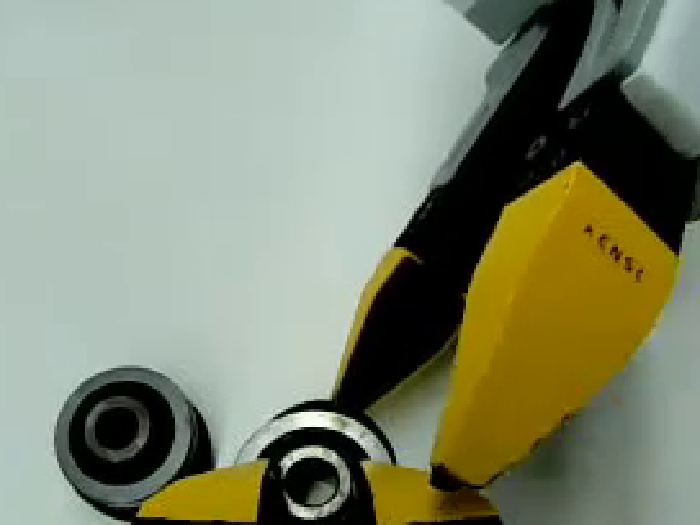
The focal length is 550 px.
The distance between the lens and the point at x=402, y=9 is 32 cm.
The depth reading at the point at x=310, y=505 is 13 cm.
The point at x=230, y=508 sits 9 cm from the camera.
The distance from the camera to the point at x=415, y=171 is 22 cm.
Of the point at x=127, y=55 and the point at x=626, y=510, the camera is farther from the point at x=127, y=55.
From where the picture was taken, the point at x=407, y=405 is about 16 cm away.
